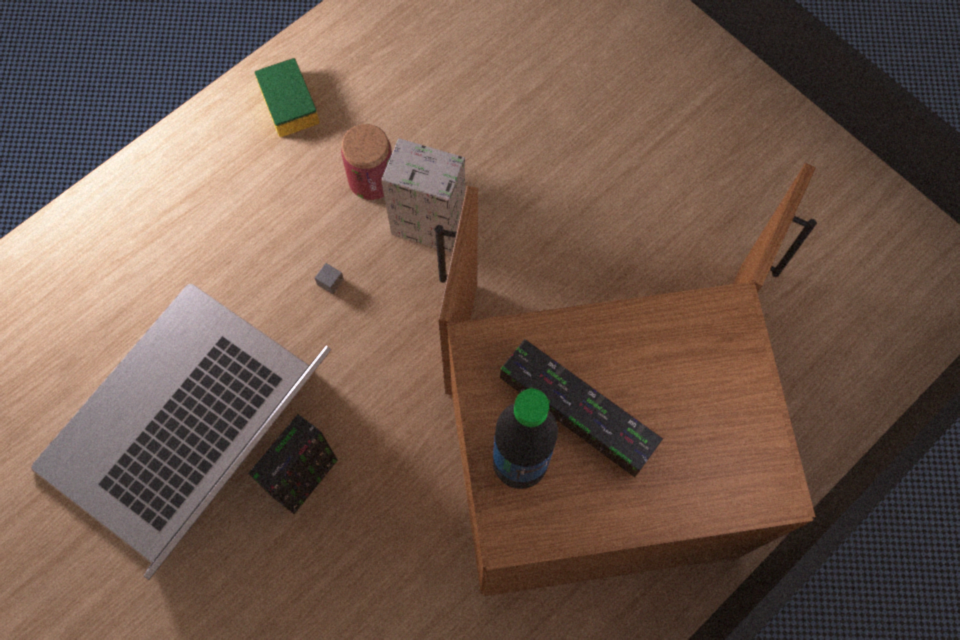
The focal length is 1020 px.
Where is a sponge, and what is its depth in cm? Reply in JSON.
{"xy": [287, 97], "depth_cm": 157.9}
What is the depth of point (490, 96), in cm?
162.9
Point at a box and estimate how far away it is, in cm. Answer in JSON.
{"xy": [423, 192], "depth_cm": 137.5}
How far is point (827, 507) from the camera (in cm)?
129.3
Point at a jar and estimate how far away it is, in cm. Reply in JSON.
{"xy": [366, 160], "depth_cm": 146.1}
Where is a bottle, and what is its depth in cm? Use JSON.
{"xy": [524, 440], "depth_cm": 94.3}
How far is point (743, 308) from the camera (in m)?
1.173
